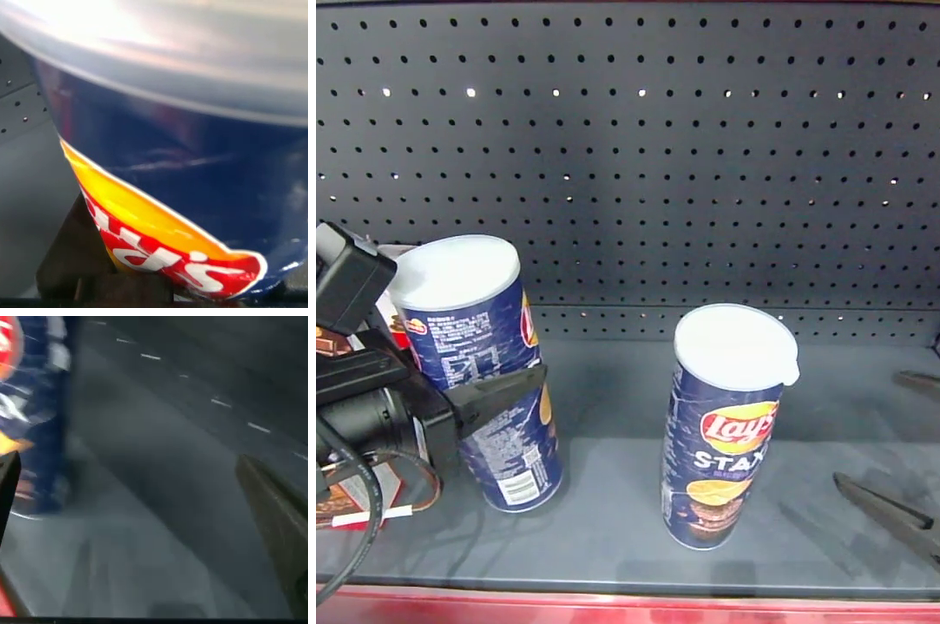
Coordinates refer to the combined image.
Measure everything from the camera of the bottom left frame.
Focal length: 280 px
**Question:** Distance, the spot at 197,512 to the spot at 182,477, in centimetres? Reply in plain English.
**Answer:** The real-world distance between the spot at 197,512 and the spot at 182,477 is approximately 4.5 centimetres.

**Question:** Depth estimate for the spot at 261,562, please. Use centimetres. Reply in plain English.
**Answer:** The camera sees the spot at 261,562 at a depth of 28.4 centimetres.

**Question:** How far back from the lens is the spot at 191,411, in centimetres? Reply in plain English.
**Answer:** The distance between the lens and the spot at 191,411 is 38.8 centimetres.

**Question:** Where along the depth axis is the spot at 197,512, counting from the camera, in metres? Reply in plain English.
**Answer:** The depth of the spot at 197,512 is 0.304 metres.

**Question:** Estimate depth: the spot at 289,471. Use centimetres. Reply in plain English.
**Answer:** The spot at 289,471 sits 36.4 centimetres from the camera.

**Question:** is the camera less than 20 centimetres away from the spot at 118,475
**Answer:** Nope

